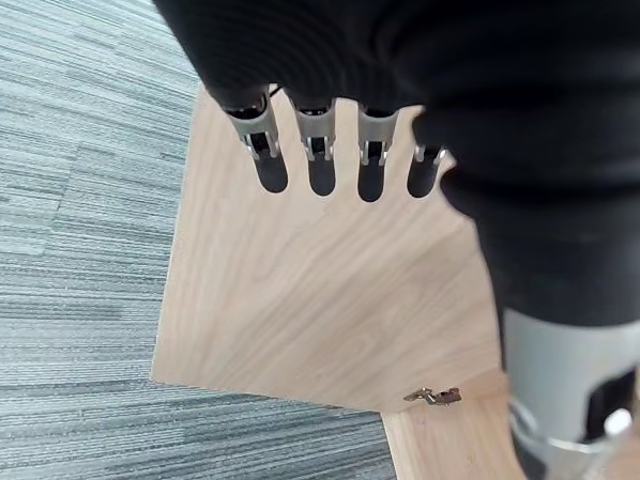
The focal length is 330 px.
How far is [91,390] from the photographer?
0.46m

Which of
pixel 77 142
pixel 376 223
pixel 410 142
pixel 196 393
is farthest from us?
pixel 77 142

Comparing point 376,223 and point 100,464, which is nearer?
point 376,223

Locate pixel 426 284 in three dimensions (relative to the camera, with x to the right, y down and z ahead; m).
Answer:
(0.097, 0.041, 0.297)

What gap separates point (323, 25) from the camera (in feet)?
0.20

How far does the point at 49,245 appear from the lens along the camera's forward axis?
0.56 metres

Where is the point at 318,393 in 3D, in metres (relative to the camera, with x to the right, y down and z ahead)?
(-0.002, 0.234, 0.493)

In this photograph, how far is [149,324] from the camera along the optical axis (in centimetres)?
54.6

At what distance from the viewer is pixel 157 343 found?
38.3 cm

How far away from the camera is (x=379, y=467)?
21.80 inches

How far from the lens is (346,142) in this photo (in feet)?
0.68

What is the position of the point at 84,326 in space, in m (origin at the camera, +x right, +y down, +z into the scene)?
(-0.349, 0.130, 0.505)

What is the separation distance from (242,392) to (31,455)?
250 millimetres

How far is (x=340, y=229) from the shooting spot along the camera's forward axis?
25.2 centimetres

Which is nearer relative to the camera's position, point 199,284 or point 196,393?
point 199,284

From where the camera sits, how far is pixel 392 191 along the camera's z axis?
0.23 metres

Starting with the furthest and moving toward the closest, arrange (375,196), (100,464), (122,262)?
1. (122,262)
2. (100,464)
3. (375,196)

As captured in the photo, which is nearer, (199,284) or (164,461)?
(199,284)

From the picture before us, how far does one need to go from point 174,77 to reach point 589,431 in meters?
1.16

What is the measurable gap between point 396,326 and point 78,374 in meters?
0.44

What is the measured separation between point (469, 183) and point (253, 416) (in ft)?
1.84

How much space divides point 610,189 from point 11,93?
0.99 meters

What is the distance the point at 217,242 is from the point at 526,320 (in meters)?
0.24
